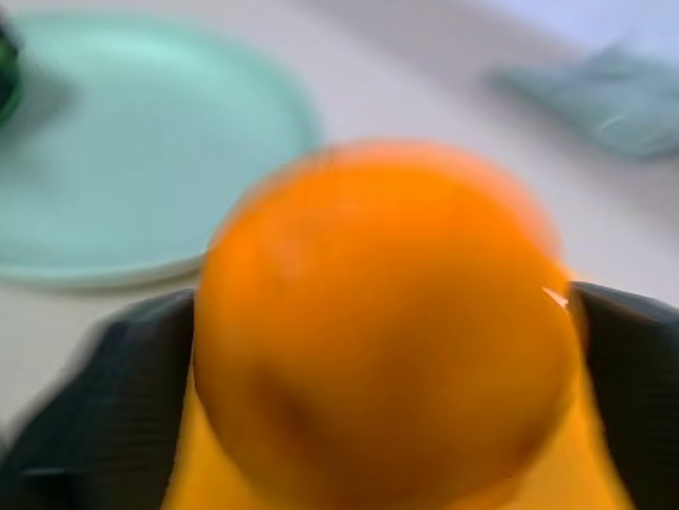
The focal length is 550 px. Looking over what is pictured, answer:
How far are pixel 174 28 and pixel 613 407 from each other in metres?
0.306

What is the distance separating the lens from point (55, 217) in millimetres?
218

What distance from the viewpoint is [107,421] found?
6.2 cm

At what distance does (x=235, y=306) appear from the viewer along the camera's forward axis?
81 mm

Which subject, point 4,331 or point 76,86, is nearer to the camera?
point 4,331

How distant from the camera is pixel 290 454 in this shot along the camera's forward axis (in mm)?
78

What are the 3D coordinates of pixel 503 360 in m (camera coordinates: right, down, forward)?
(0.024, 0.015, 0.079)

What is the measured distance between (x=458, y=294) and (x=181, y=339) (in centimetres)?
4.1

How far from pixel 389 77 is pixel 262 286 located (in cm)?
32.0

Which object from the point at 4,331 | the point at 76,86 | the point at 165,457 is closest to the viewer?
the point at 165,457

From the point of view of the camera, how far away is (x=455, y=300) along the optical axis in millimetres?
76

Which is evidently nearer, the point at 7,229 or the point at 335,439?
the point at 335,439

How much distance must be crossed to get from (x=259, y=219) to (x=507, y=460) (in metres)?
0.053

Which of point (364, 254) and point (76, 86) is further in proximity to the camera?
point (76, 86)

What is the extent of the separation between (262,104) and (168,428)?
244 millimetres

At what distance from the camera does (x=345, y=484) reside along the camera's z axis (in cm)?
7.7

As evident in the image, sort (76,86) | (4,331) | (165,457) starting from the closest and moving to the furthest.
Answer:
(165,457)
(4,331)
(76,86)

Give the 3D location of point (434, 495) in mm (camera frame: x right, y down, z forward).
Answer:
(13, 34, 77)

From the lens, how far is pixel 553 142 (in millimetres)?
355

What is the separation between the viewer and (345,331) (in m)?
0.078

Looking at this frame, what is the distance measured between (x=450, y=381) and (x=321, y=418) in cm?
1.9

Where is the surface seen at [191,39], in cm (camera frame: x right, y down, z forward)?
(-8.4, -12.1, 31.3)

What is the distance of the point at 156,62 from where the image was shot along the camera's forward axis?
0.310m
